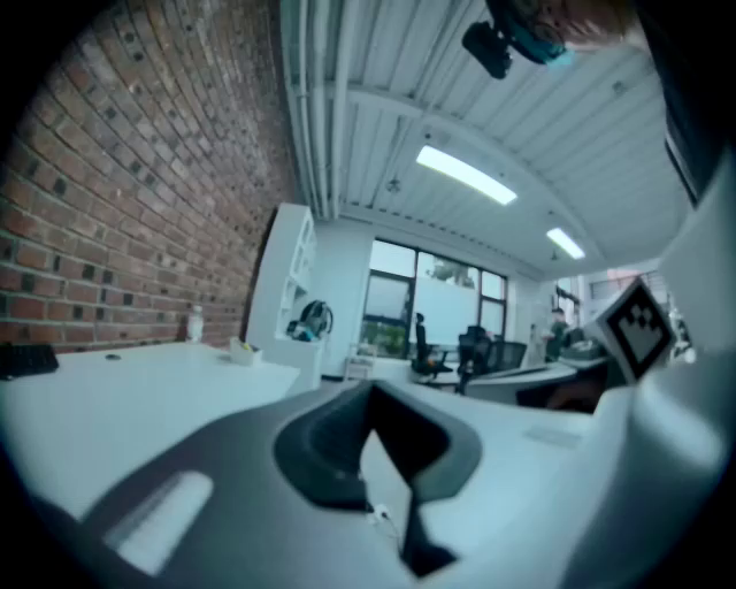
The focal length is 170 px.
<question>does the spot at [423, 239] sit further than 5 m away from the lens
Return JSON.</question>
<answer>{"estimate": false}</answer>
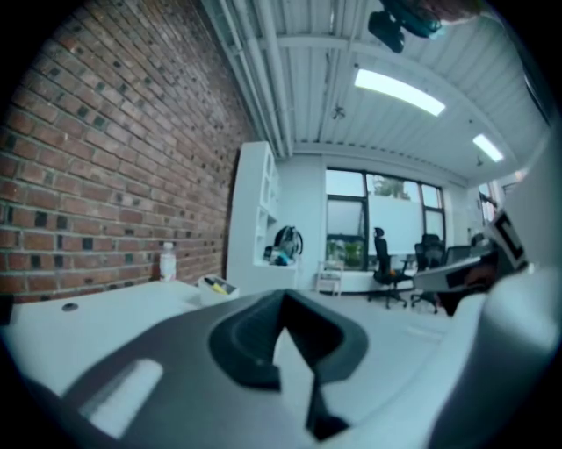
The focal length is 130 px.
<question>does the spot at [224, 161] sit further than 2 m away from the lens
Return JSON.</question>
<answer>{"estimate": false}</answer>
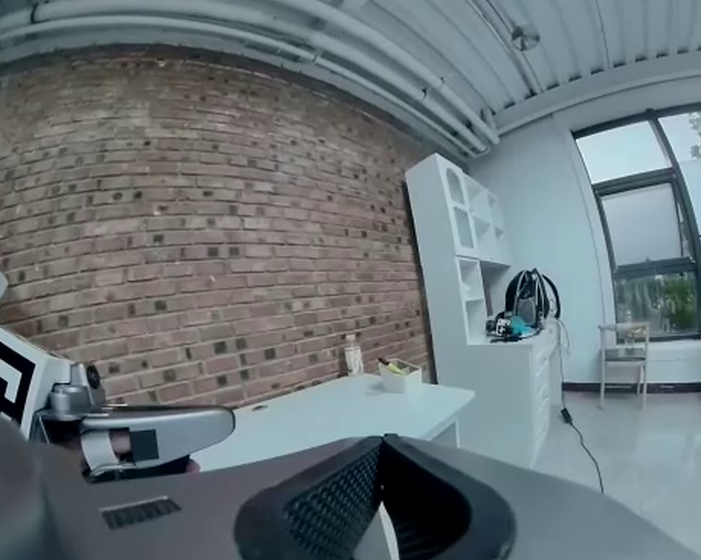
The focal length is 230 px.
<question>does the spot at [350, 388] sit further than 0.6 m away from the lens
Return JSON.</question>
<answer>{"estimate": true}</answer>
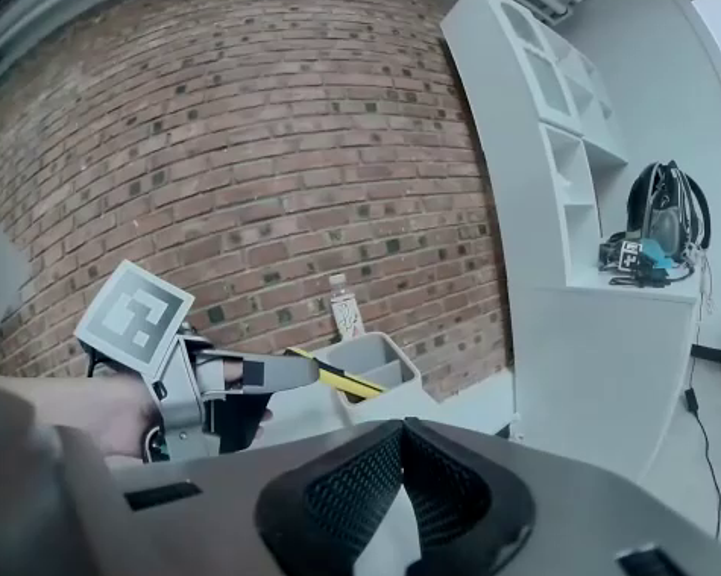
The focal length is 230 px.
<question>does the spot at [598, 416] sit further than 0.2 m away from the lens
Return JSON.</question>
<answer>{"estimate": true}</answer>
